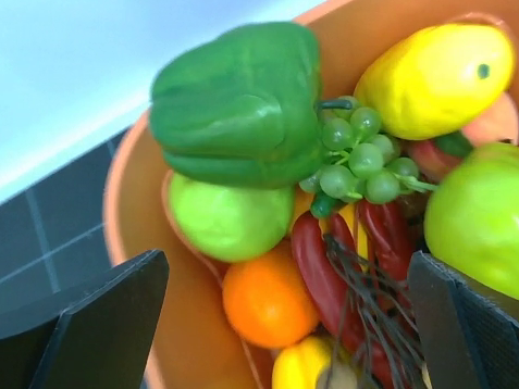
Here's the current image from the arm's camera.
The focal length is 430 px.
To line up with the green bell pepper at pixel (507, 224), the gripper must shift right.
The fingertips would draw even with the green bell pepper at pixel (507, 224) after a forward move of 3.7 centimeters.
